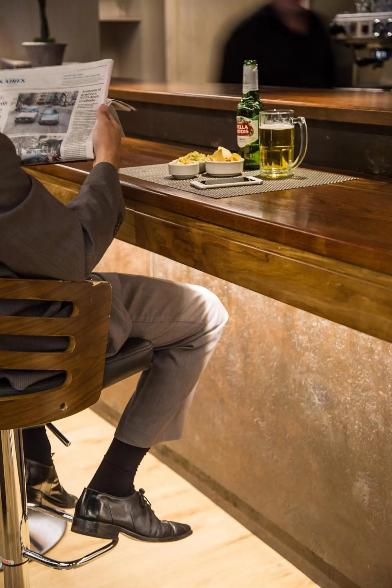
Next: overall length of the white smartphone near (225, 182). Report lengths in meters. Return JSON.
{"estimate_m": 0.15}

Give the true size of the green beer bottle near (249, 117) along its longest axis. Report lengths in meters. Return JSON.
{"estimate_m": 0.24}

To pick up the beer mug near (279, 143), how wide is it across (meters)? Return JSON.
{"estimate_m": 0.10}

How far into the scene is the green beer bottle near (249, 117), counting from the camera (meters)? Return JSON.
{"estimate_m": 2.37}

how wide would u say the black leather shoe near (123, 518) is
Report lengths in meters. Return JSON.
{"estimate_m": 0.09}

